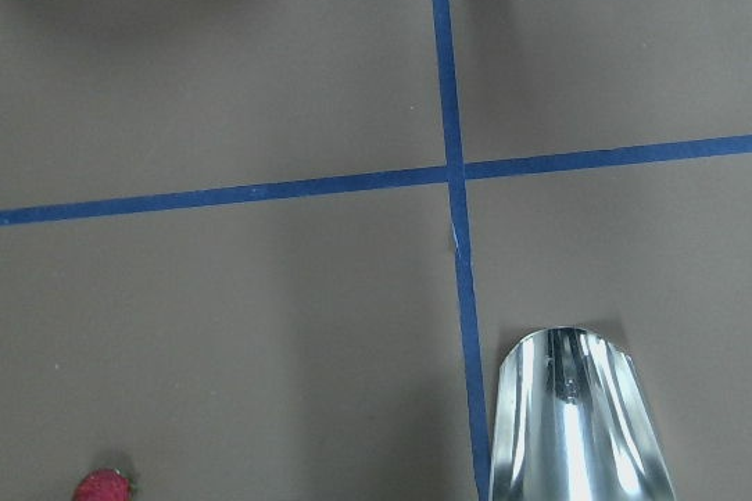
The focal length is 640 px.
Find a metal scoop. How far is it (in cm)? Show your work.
Position in the image: (576, 423)
Opposite edges: (496, 413), (648, 413)
Apparent size = 648 - 496 = 152 px
Real size: about 8.3 cm
Distance = focal length * real size / apparent size = 640 * 8.3 / 152 = 34.9 cm
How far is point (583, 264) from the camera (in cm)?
37.0
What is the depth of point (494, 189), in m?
0.38
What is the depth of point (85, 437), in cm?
39.5
